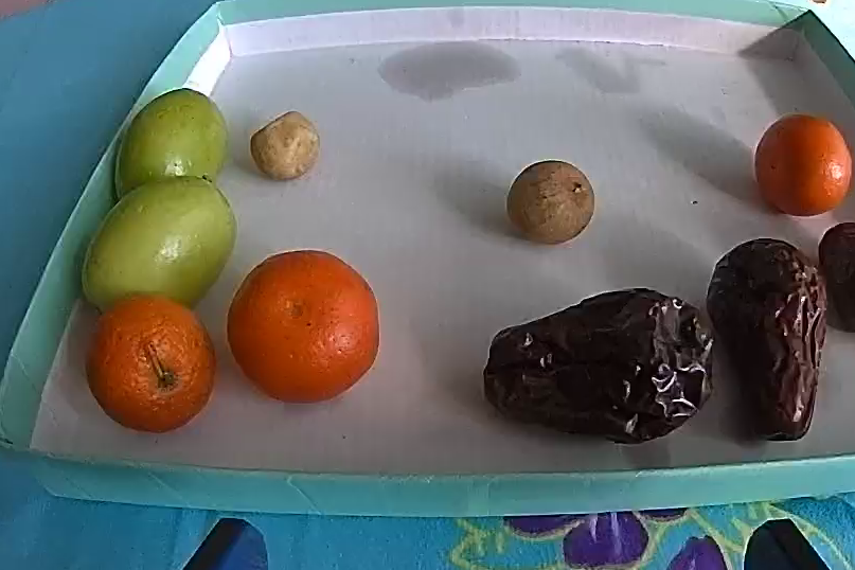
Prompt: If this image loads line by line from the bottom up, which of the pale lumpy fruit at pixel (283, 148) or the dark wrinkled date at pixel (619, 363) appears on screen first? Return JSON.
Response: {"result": "the dark wrinkled date"}

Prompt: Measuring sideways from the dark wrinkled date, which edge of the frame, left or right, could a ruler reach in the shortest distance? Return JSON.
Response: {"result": "right"}

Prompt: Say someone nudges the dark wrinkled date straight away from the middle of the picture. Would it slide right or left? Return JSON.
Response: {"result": "right"}

